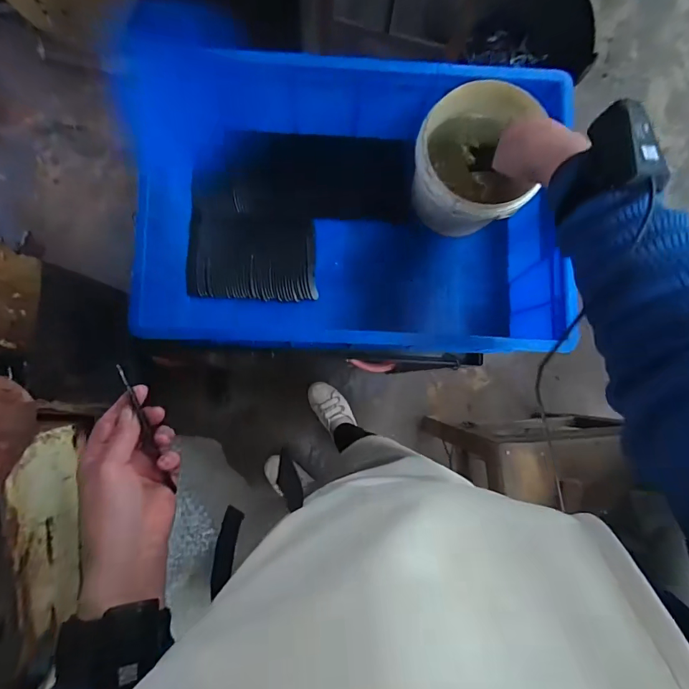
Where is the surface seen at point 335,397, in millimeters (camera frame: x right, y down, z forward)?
(-27, 159, 1208)

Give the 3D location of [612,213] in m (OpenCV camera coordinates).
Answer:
(0.196, -0.096, 0.297)

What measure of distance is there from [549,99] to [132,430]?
0.601 metres

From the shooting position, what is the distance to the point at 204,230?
60.0 cm

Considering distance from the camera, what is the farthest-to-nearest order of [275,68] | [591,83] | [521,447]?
[591,83]
[521,447]
[275,68]

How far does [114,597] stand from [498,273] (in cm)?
59.7

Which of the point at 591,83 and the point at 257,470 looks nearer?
the point at 257,470

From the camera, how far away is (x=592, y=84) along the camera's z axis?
1.352m

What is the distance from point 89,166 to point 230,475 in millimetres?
1153

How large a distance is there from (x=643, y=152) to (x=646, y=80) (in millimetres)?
1547

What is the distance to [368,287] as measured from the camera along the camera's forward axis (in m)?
0.615

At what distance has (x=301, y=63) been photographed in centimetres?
52.2

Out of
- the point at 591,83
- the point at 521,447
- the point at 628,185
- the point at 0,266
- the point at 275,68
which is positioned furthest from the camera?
the point at 591,83

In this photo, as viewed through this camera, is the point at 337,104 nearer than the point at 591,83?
Yes

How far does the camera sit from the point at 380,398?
124.0cm

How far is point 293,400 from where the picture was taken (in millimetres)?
1247

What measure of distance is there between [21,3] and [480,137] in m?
1.120

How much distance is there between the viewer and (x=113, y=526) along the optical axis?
306 mm

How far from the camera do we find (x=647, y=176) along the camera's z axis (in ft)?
0.901

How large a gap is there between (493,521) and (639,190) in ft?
0.810

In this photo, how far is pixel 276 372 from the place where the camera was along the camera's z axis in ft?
4.090

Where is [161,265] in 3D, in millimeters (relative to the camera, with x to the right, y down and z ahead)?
(-225, -98, 498)

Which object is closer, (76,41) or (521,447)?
(521,447)
